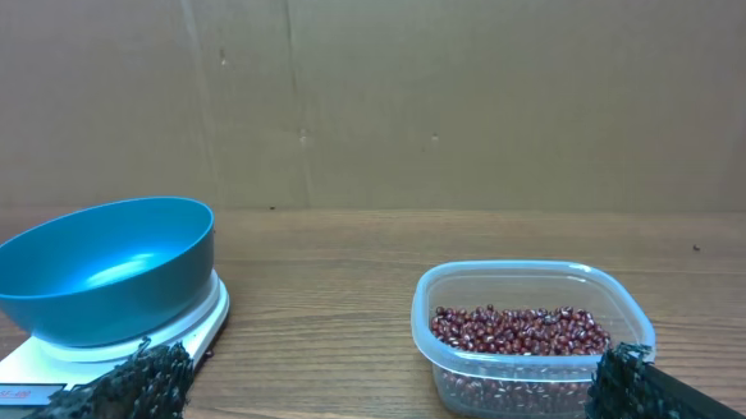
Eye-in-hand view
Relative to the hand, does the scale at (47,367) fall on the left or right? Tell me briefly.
The scale at (47,367) is positioned to the gripper's left.

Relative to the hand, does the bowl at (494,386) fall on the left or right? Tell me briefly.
The bowl at (494,386) is positioned to the gripper's right.

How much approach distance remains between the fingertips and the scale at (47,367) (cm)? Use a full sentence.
Looking down the gripper's axis, the fingertips are behind the scale at (47,367) by 17.0 cm.

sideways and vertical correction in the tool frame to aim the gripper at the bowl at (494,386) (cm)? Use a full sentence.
The gripper should go 6.2 cm to the right and 13.8 cm down.

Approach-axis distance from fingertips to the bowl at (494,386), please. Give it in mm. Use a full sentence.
Depth-wise, along the approach, the bowl at (494,386) lies in front of the fingers by 124 mm.

